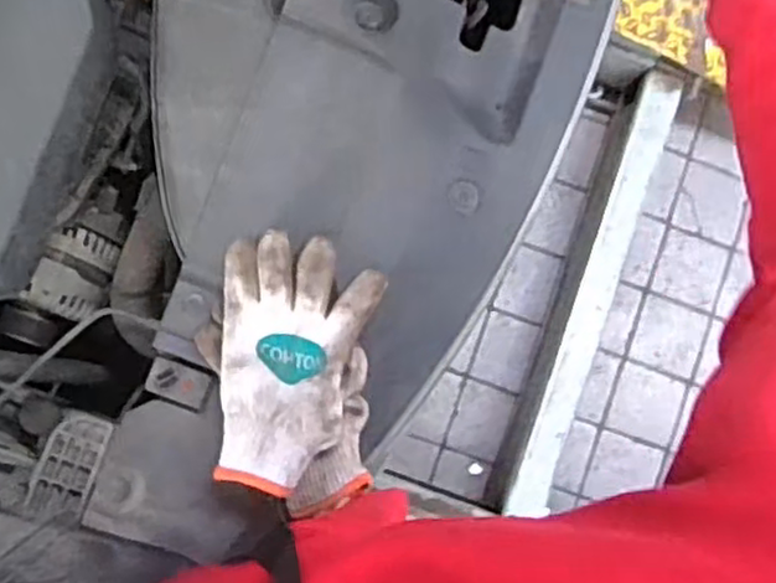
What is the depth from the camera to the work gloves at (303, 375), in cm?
65.1
